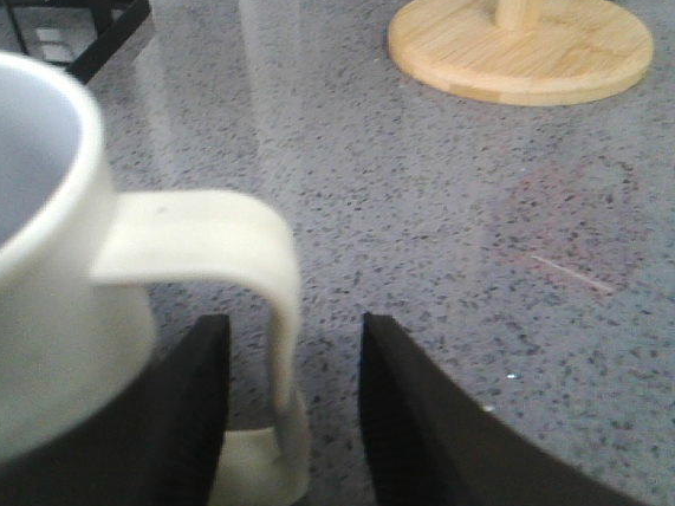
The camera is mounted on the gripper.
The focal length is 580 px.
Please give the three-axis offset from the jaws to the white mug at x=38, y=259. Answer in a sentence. For the tool tip to get to the white mug at x=38, y=259, move it 3.3cm to the left, 4.2cm up and 3.5cm back.
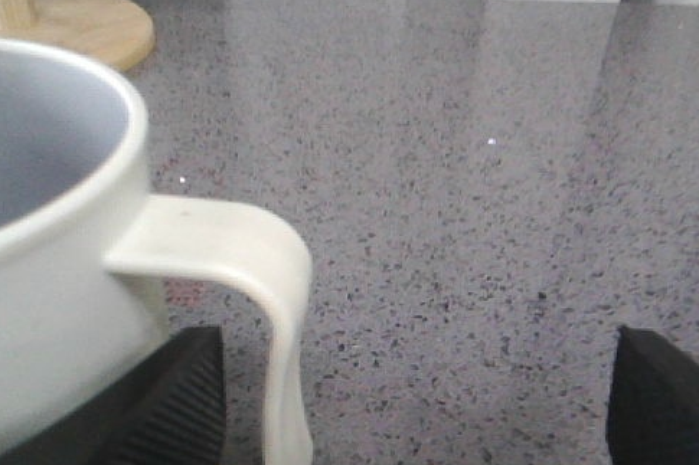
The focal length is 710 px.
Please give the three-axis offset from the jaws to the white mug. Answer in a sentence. For the tool tip to get to the white mug, move it 4.9cm to the left, 3.4cm up and 1.1cm back.
